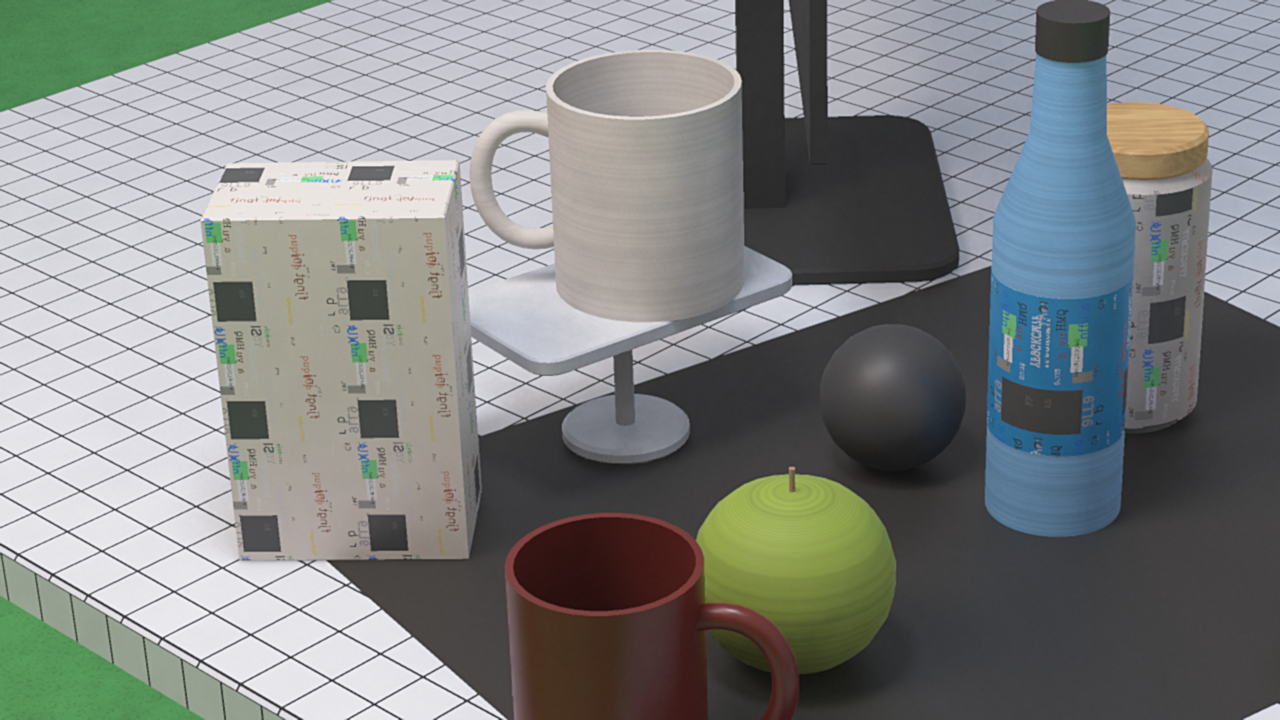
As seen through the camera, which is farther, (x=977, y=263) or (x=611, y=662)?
(x=977, y=263)

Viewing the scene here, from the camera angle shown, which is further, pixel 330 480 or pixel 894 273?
pixel 894 273

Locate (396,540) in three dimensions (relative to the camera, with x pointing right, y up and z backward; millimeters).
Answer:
(-106, -79, -1165)

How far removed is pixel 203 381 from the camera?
1.33m

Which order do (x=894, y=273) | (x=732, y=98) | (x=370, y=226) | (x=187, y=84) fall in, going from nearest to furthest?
(x=370, y=226), (x=732, y=98), (x=894, y=273), (x=187, y=84)

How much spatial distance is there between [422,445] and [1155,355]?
0.34 m

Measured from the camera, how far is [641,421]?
1262 mm

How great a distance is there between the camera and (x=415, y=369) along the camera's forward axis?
112.7 centimetres

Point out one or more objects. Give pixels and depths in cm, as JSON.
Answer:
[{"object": "ball", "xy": [892, 397], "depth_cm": 118.7}, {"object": "monitor", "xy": [864, 179], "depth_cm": 151.2}]

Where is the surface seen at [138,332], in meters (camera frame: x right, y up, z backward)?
(-0.260, 0.014, -1.386)

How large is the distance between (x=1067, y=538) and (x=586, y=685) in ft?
0.96

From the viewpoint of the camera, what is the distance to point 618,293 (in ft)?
3.92

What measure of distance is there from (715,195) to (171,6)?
3255mm

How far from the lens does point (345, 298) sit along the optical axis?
111.4cm

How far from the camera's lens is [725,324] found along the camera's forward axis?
137.2 cm

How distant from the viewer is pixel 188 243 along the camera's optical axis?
58.53 inches

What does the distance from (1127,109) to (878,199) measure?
27.3 centimetres

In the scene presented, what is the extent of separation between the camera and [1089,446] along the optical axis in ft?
3.78
